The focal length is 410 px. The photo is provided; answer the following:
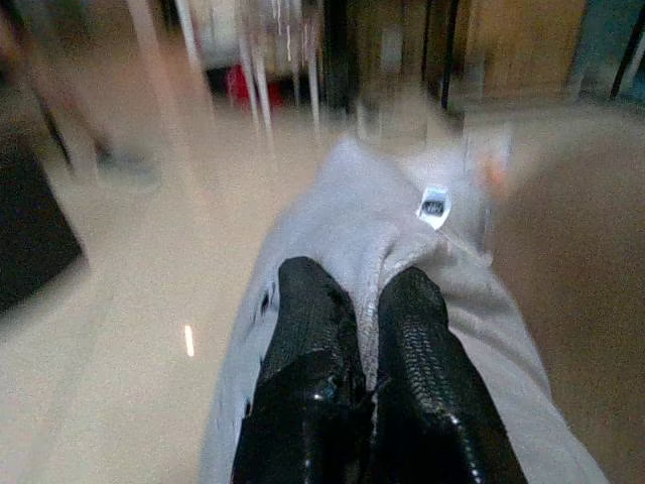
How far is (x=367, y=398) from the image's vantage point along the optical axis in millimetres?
61

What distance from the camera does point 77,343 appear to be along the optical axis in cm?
89.0

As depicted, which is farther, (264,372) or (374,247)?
(374,247)

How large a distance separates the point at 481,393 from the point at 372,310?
23 mm

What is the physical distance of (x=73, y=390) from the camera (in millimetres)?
797

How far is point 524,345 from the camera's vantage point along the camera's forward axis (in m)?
0.13

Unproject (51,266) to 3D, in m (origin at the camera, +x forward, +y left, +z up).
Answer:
(0.901, 0.606, -0.059)

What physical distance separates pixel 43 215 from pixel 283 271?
39.04 inches

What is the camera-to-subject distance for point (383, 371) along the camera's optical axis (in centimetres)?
6.3

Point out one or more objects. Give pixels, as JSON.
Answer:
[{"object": "small white label", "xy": [435, 207]}]

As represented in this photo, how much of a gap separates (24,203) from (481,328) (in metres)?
0.99

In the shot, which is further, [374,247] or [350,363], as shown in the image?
[374,247]

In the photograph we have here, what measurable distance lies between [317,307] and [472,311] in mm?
78

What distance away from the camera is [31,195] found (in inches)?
33.62

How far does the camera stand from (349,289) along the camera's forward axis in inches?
3.17

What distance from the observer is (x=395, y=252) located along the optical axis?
0.312 feet

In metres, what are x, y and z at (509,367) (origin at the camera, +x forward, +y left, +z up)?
(0.112, -0.051, -0.035)
